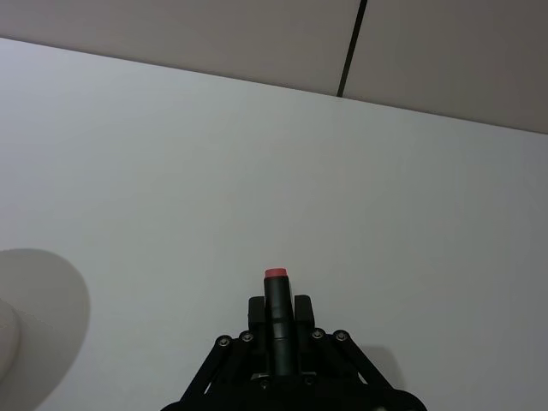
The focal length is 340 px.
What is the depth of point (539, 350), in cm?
18.2
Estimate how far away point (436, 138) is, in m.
0.264
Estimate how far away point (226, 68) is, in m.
0.296
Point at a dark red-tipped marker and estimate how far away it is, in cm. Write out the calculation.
Pixel: (278, 307)
Endpoints: (267, 323), (292, 320)
Size in the image = √((292 - 267)² + (323 - 320)²) = 25 px
True size ≈ 1.2 cm
Depth = focal length × true size / size in the image = 340 × 1.2 / 25 = 16.3 cm
